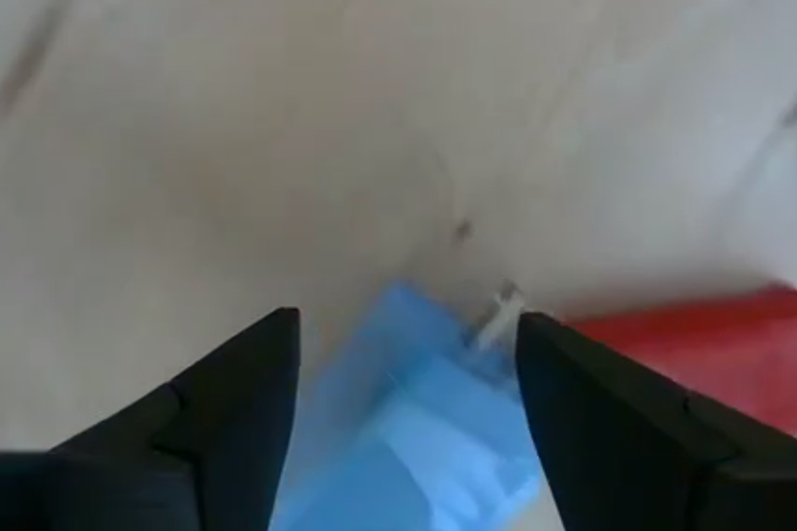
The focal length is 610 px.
For a narrow frame that holds only half the photo, left or right, which half should go in so the red block seen at (710, 354) is excluded?
Left

Is the red block seen at (710, 354) lost if only the right half of the frame is kept?
No

